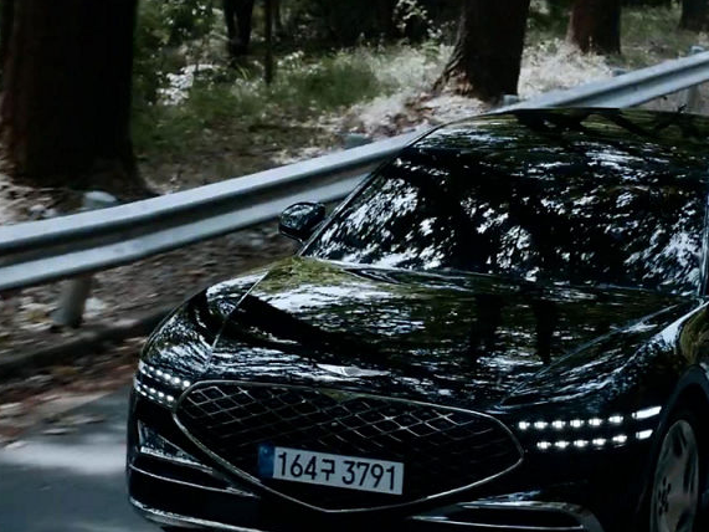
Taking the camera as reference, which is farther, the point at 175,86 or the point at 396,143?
the point at 175,86

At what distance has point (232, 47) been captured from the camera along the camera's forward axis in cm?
3754

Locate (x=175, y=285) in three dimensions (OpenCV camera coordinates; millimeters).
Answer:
(-1024, 111, 11596)

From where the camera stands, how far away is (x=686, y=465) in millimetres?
6446

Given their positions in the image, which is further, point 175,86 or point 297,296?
point 175,86

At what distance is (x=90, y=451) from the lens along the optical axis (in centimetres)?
809

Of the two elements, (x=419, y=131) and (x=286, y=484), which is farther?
(x=419, y=131)

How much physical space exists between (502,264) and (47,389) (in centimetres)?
294

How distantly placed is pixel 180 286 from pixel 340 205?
12.9 feet

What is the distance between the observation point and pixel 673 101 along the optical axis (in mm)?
21387

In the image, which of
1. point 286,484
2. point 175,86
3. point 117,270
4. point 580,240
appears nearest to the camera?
point 286,484

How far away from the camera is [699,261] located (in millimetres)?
7012

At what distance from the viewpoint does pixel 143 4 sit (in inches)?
1355

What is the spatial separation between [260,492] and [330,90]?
15044mm

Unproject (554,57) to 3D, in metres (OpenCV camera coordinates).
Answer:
(2.53, -2.64, 25.31)

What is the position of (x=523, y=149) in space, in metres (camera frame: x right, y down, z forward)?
(0.65, -0.45, 7.73)

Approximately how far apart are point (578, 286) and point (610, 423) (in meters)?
1.05

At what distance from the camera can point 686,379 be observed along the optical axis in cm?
633

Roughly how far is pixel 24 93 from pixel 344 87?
27.1 feet

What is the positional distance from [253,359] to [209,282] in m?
5.57

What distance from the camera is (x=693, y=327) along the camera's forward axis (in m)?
6.59

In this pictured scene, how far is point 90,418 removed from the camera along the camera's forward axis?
8.64 m

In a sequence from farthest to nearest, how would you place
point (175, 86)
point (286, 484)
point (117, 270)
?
point (175, 86)
point (117, 270)
point (286, 484)
